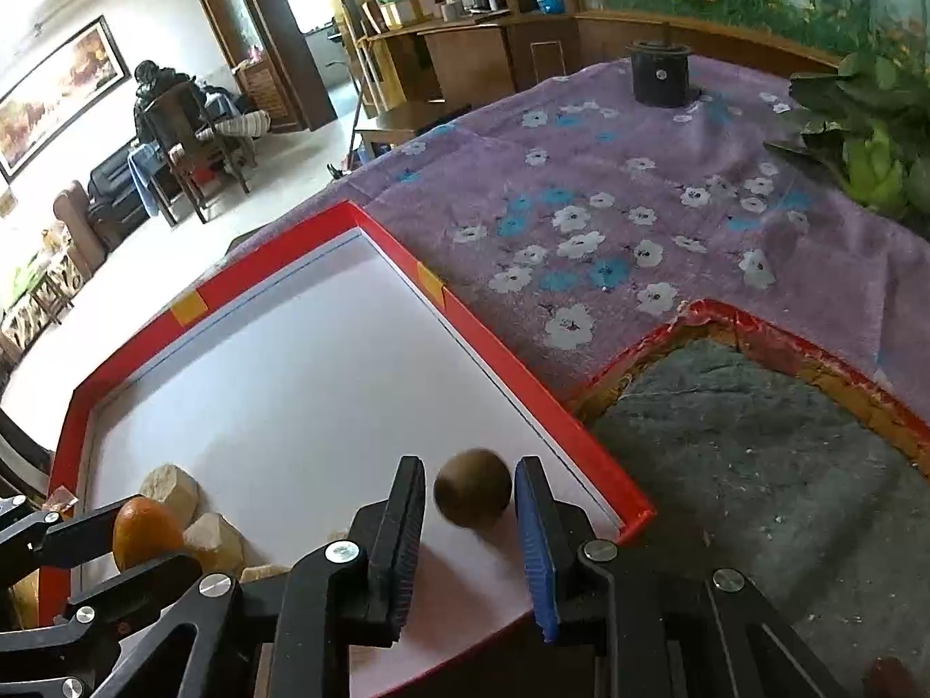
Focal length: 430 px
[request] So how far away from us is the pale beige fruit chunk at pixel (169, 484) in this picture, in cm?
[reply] 14.9 cm.
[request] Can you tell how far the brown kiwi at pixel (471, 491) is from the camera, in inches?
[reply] Looks like 4.6 in.
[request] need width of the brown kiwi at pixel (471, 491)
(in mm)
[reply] I'd estimate 23 mm.
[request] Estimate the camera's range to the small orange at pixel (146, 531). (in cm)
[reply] It's 10.6 cm away.
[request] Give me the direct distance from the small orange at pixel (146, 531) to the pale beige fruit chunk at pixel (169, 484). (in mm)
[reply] approx 48 mm
